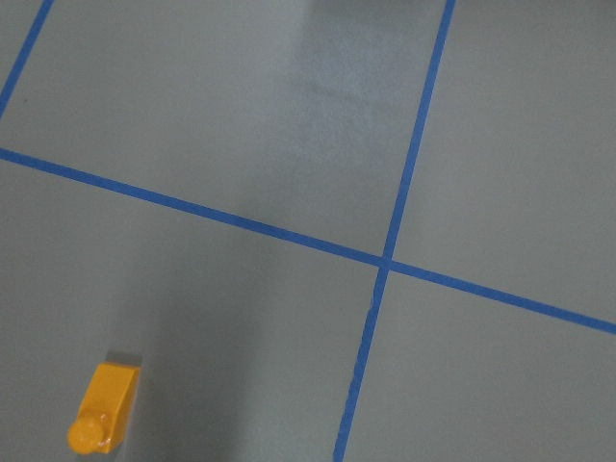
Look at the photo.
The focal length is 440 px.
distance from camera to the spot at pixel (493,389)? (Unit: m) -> The depth is 0.420 m.
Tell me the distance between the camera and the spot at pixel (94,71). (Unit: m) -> 0.445 m or so.
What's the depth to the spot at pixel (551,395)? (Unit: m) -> The depth is 0.423 m.
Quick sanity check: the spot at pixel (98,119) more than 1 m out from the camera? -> No.
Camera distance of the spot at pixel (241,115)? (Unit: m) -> The spot at pixel (241,115) sits about 0.449 m away.
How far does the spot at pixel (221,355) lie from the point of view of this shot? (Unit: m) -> Around 0.406 m.
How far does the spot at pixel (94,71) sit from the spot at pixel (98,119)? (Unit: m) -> Somewhere around 0.052 m.
